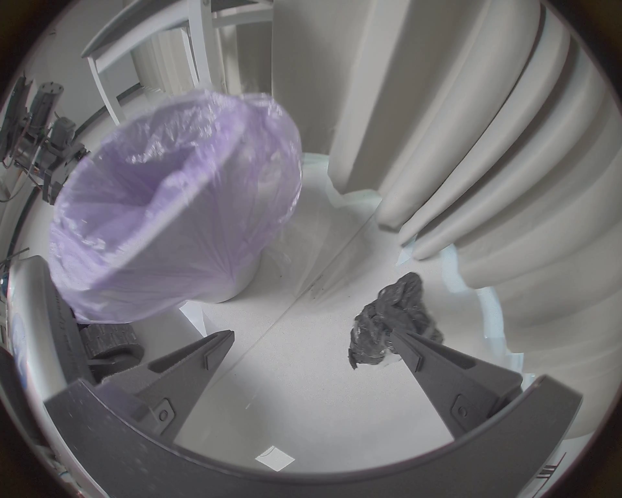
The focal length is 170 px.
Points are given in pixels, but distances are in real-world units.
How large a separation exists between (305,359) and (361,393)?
0.12 metres

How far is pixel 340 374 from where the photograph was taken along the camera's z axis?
0.24 metres

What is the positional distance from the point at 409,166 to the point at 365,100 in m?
0.12

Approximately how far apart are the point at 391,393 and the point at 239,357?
0.929ft

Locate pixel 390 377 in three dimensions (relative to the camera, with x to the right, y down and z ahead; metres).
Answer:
(0.147, 0.234, 0.246)

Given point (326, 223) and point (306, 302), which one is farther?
point (326, 223)

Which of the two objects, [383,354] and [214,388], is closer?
[383,354]

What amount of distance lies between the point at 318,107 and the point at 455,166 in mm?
291

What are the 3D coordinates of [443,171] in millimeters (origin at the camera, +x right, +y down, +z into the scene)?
(183, -108, 182)

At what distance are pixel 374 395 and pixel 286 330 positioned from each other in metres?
0.20

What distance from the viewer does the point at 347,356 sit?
0.26 m

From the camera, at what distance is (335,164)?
1.102 ft

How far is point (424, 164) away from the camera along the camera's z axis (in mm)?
193

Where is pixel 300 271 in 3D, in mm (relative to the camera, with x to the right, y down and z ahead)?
(-20, 40, 313)

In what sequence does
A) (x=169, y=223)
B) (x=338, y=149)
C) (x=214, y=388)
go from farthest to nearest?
(x=338, y=149), (x=214, y=388), (x=169, y=223)

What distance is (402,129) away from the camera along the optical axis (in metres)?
0.23

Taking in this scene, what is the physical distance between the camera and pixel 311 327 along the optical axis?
27.6 centimetres

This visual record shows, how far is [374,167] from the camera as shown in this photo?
30.4 cm

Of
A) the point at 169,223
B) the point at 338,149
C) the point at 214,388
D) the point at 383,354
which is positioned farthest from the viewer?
the point at 338,149

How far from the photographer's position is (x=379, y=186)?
1.182 feet

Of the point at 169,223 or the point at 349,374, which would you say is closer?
the point at 169,223

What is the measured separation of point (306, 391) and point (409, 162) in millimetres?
404

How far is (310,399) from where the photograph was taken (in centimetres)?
22.3
